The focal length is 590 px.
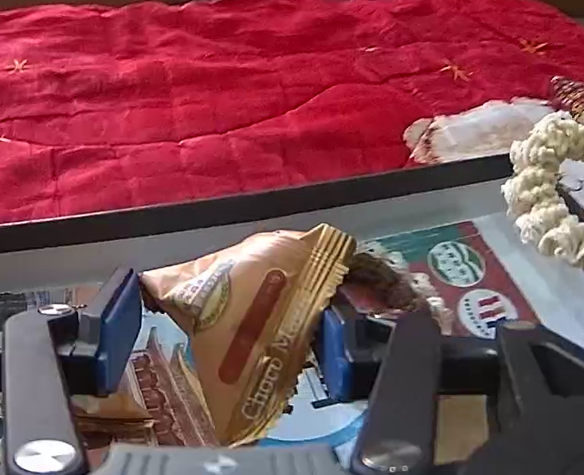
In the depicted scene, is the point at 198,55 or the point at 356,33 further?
the point at 356,33

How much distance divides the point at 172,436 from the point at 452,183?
18.6 cm

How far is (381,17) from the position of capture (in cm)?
51.6

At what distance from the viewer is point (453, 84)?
43.6 centimetres

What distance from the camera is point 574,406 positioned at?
0.072 metres

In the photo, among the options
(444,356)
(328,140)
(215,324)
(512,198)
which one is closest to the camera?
(444,356)

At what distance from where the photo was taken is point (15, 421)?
68 mm

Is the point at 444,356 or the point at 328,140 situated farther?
the point at 328,140

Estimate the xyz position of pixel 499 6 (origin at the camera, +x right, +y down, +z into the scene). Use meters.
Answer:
(0.230, -0.237, 0.575)

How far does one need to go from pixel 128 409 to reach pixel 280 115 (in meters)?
0.235

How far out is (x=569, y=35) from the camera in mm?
534

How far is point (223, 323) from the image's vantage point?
13.9cm

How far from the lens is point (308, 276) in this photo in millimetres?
138

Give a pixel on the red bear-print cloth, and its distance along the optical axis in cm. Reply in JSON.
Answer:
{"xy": [147, 107], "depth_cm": 37.6}

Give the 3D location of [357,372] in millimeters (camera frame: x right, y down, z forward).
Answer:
(12, 25, 107)

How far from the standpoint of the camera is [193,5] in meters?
0.499

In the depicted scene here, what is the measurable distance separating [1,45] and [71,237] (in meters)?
0.266

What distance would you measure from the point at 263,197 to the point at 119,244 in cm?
6.7
